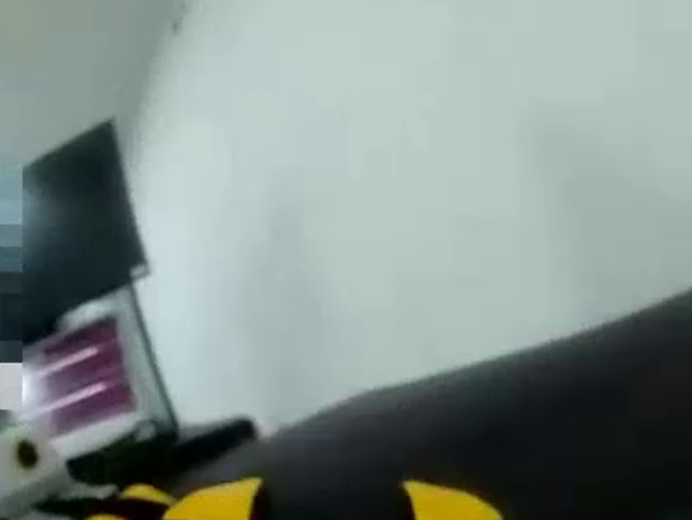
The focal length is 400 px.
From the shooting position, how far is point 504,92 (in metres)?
0.516

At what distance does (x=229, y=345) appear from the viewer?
48.42 inches

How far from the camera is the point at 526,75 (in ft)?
1.589

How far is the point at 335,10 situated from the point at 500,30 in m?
0.383

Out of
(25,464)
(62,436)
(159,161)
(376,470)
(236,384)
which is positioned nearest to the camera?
(25,464)

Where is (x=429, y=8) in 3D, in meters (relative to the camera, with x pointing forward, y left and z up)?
(0.567, -0.142, 0.431)

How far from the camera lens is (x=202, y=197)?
1233 mm

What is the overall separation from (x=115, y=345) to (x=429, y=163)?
0.674 meters

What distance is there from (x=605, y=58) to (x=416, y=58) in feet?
1.045

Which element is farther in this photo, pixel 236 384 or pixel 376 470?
pixel 236 384

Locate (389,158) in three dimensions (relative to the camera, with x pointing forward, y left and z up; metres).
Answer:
(0.694, -0.079, 0.184)

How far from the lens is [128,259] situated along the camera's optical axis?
65.3 centimetres

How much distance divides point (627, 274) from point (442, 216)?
312mm

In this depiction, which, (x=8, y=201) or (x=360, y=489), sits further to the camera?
(x=8, y=201)

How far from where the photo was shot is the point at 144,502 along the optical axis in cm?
19.8

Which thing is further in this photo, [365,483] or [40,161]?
[40,161]

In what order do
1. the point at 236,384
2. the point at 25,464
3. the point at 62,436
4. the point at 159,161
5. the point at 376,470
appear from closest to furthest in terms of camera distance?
1. the point at 25,464
2. the point at 376,470
3. the point at 62,436
4. the point at 236,384
5. the point at 159,161

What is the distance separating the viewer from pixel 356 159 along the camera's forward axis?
0.754 metres

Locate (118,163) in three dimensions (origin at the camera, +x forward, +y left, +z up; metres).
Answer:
(0.682, 0.446, 0.203)

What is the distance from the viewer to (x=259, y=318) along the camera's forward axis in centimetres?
107.6

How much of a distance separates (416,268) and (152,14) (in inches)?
62.66

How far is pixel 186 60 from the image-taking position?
1.235 metres

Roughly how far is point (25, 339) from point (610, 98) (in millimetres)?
1156
